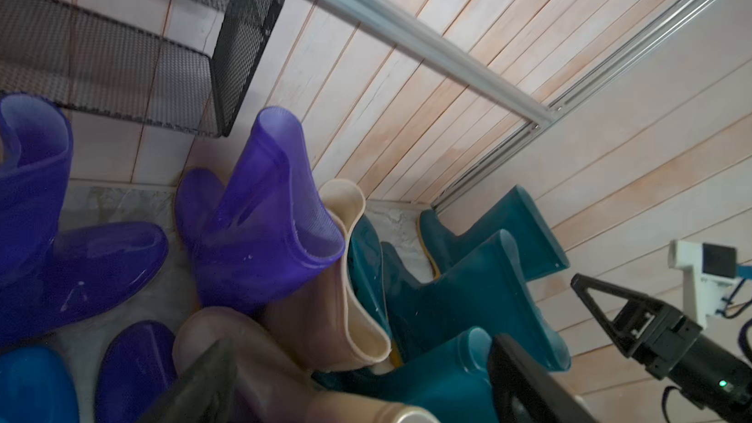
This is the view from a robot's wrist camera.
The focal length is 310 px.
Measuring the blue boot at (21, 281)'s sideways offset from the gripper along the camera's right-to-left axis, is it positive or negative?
positive
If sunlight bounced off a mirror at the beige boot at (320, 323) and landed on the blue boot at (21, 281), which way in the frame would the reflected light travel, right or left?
left
